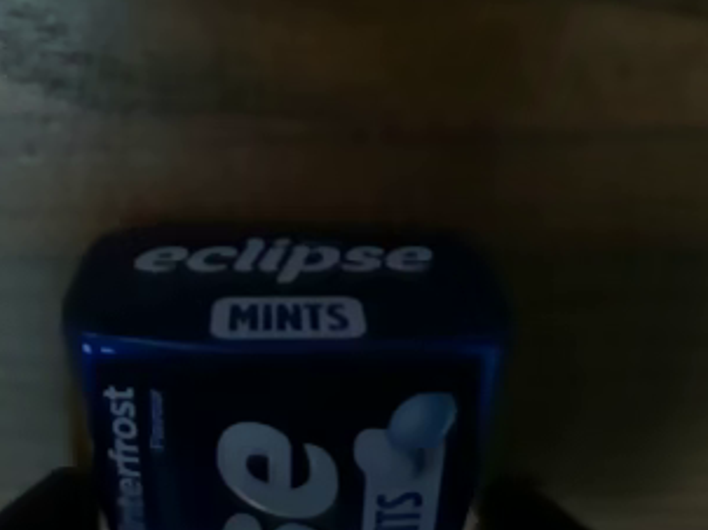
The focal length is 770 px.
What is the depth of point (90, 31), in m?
0.074
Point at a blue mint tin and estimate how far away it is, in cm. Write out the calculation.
Position in the image: (284, 423)
Opposite edges: (90, 438), (484, 438)
Apparent span = 484 - 90 = 394 px
Real span ~ 3.8 cm
Distance = focal length * real span / apparent span = 770 * 3.8 / 394 = 7.4 cm
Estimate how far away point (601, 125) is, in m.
0.080
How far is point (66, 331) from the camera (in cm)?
7.2
